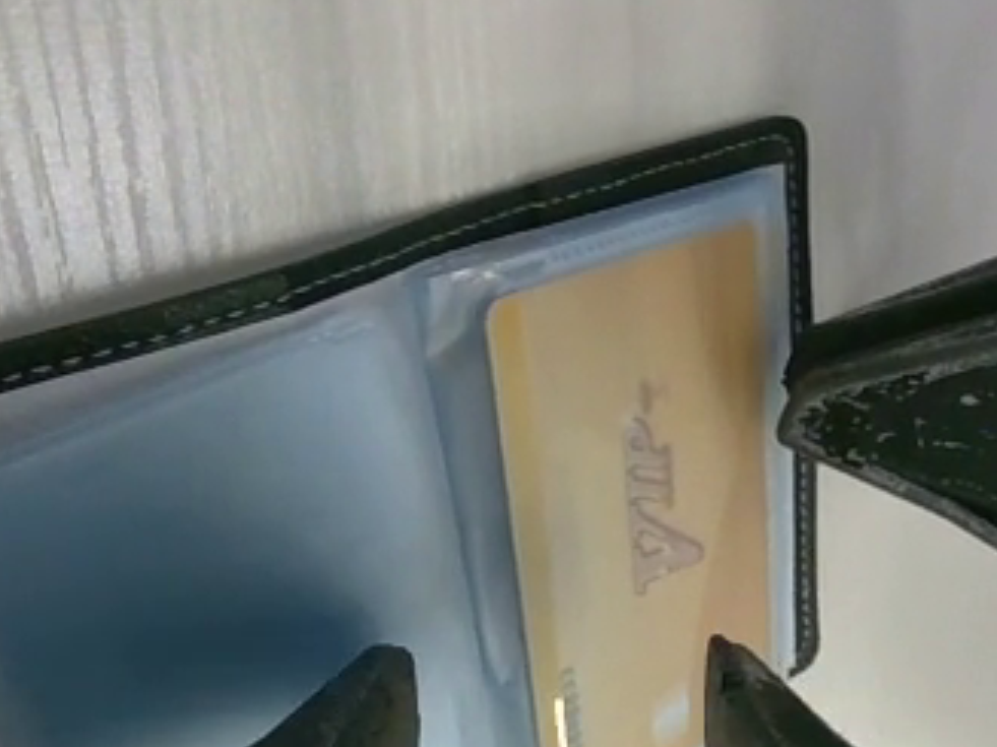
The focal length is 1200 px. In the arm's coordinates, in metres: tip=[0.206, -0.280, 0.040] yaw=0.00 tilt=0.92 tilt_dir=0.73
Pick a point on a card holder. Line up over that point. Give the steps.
Card holder: pixel (50, 565)
Where the gripper would land: (444, 623)
Gap right in the picture ≈ -0.050 m
Gap up in the picture ≈ 0.021 m
Picture right, in the arm's axes = (cos(yaw), sin(yaw)) = (cos(0.00), sin(0.00)) = (1.000, 0.000)
Picture up, in the arm's axes = (-sin(yaw), cos(yaw)) = (0.000, 1.000)
Move = gap right × picture right + gap up × picture up = -0.050 × (1.000, 0.000) + 0.021 × (0.000, 1.000) = (-0.050, 0.021) m
Goal = tip + move = (0.206, -0.280) + (-0.050, 0.021) = (0.156, -0.259) m
Distance to move = √((-0.050)² + 0.021²) = 0.054 m
Already lined up (within 0.02 m)? 0.054 ≥ 0.02, so no
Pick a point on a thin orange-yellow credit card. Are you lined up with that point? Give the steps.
Thin orange-yellow credit card: pixel (626, 364)
Where the gripper would land: (444, 623)
Gap right in the picture ≈ 0.032 m
Gap up in the picture ≈ 0.032 m
Picture right, in the arm's axes = (cos(yaw), sin(yaw)) = (cos(0.00), sin(0.00)) = (1.000, 0.000)
Picture up, in the arm's axes = (-sin(yaw), cos(yaw)) = (0.000, 1.000)
Move = gap right × picture right + gap up × picture up = 0.032 × (1.000, 0.000) + 0.032 × (0.000, 1.000) = (0.032, 0.032) m
Goal = tip + move = (0.206, -0.280) + (0.032, 0.032) = (0.238, -0.248) m
Distance to move = √(0.032² + 0.032²) = 0.045 m
Lined up (within 0.02 m)? 0.045 ≥ 0.02, so no
